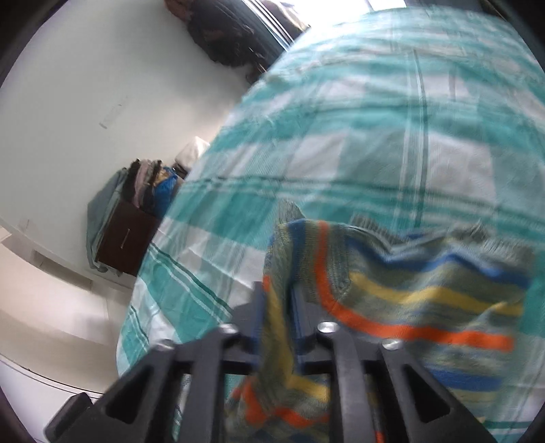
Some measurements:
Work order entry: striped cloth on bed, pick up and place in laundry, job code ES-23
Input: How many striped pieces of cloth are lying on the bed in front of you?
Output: One
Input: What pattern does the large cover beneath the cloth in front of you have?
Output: It has a plaid pattern of green and white with thin darker lines.
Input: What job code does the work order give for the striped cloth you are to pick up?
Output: The work order gives the job code ES-23.
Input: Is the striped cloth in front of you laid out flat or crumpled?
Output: Crumpled
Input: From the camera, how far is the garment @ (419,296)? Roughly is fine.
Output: 108 mm.
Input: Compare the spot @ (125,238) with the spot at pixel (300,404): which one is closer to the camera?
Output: The spot at pixel (300,404).
